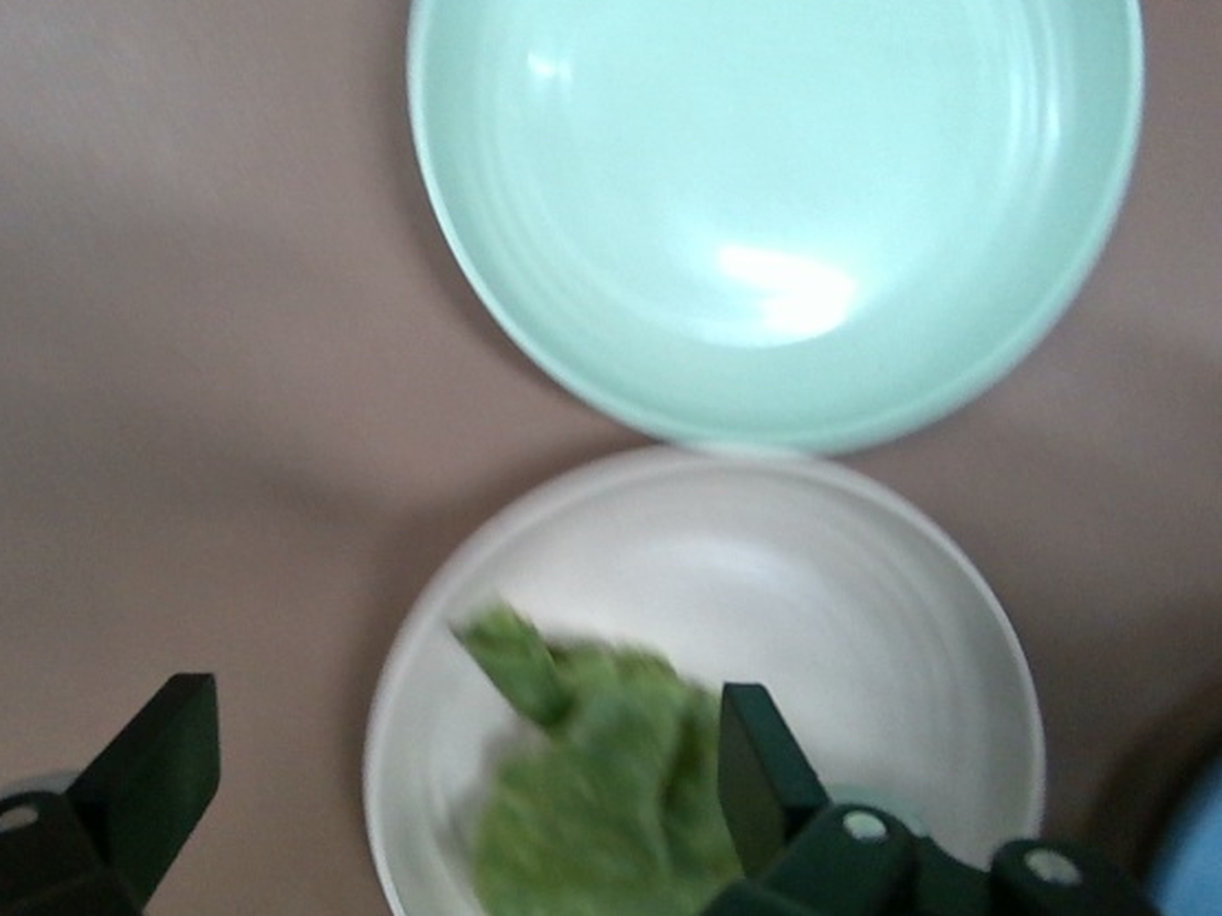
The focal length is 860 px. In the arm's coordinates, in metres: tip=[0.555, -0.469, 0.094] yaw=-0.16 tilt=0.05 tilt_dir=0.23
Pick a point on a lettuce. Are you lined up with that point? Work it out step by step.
Lettuce: pixel (606, 798)
Spot straight below the gripper: (476, 596)
Gap right in the image ≈ 0.037 m
Gap up in the image ≈ -0.060 m
Image right, in the arm's axes = (cos(yaw), sin(yaw)) = (cos(-0.16), sin(-0.16)) = (0.987, -0.159)
Image up, in the arm's axes = (-sin(yaw), cos(yaw)) = (0.159, 0.987)
Move = gap right × image right + gap up × image up = 0.037 × (0.987, -0.159) + (-0.060) × (0.159, 0.987) = (0.027, -0.065) m
Target = tip + move = (0.555, -0.469) + (0.027, -0.065) = (0.582, -0.534) m
Distance to move = √(0.027² + (-0.065)²) = 0.070 m
Lined up (within 0.02 m)? 0.070 ≥ 0.02, so no
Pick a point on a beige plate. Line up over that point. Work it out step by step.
Beige plate: pixel (848, 608)
Spot straight below the gripper: (476, 596)
Gap right in the image ≈ 0.113 m
Gap up in the image ≈ -0.010 m
Image right, in the arm's axes = (cos(yaw), sin(yaw)) = (cos(-0.16), sin(-0.16)) = (0.987, -0.159)
Image up, in the arm's axes = (-sin(yaw), cos(yaw)) = (0.159, 0.987)
Move = gap right × image right + gap up × image up = 0.113 × (0.987, -0.159) + (-0.010) × (0.159, 0.987) = (0.110, -0.028) m
Target = tip + move = (0.555, -0.469) + (0.110, -0.028) = (0.665, -0.497) m
Distance to move = √(0.110² + (-0.028)²) = 0.114 m
Lined up before the move (within 0.02 m)? 0.114 ≥ 0.02, so no
